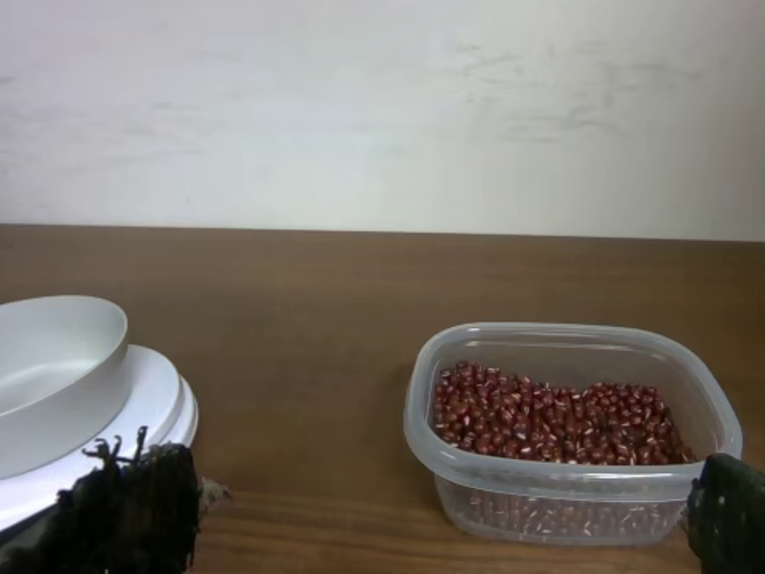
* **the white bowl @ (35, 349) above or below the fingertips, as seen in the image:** above
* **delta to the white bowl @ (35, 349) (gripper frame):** 0.264 meters left, 0.100 meters down and 0.204 meters forward
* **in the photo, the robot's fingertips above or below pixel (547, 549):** above
